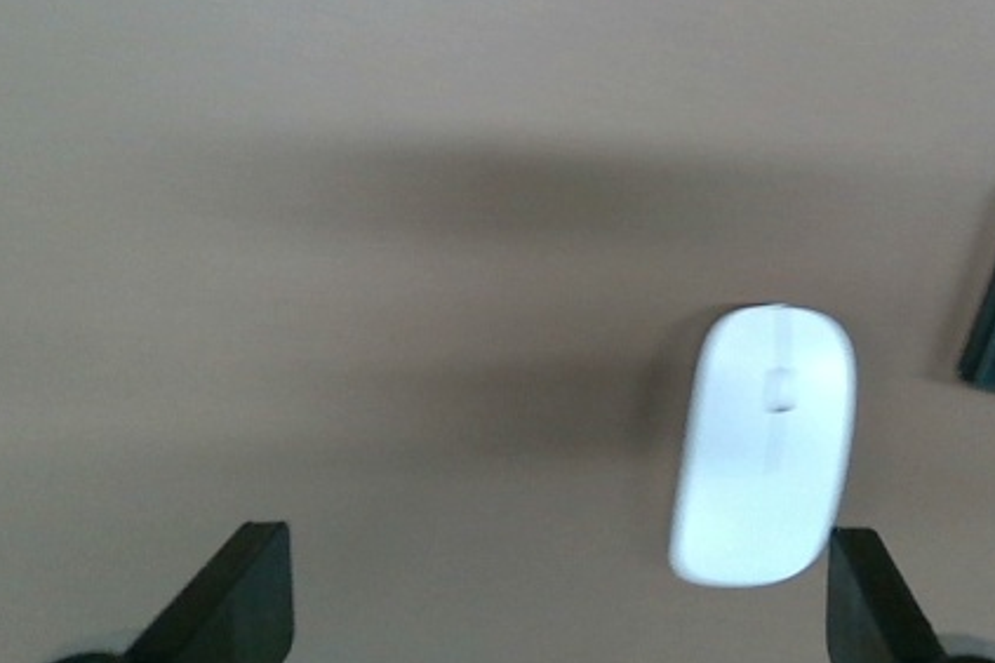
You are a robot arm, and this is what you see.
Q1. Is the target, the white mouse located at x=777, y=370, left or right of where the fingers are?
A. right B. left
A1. A. right

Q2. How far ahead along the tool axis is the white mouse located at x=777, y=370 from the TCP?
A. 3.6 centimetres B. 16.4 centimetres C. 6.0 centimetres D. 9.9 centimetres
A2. B. 16.4 centimetres

